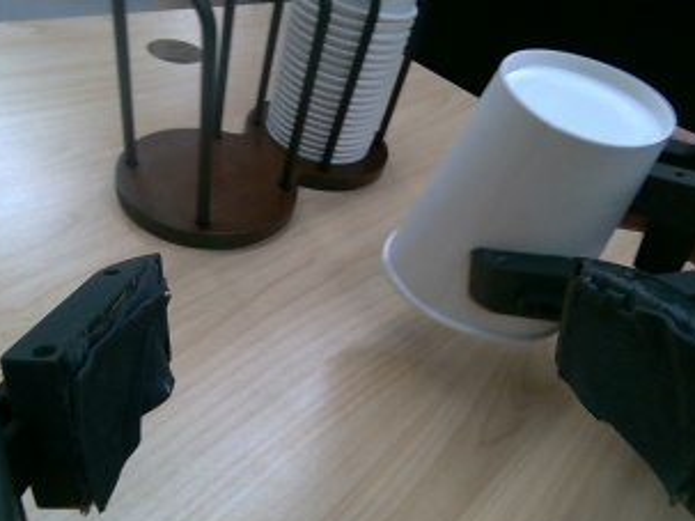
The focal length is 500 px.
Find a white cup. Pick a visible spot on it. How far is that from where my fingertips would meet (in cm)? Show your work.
Where the fingertips would meet: pixel (356, 308), depth ≈ 11.4 cm
White cup: pixel (537, 177), depth ≈ 15.8 cm
Forward = object depth - fingertip depth = 15.8 - 11.4 = 4.4 cm
Right of the fingertips ≈ 6.1 cm
Down from the fingertips ≈ -3.9 cm
Distance = √(forward² + right² + down²) = √(4.4² + 6.1² + (-3.9)²) = 8.5 cm
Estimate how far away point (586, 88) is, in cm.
17.2
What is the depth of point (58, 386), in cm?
6.4
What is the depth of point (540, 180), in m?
0.158
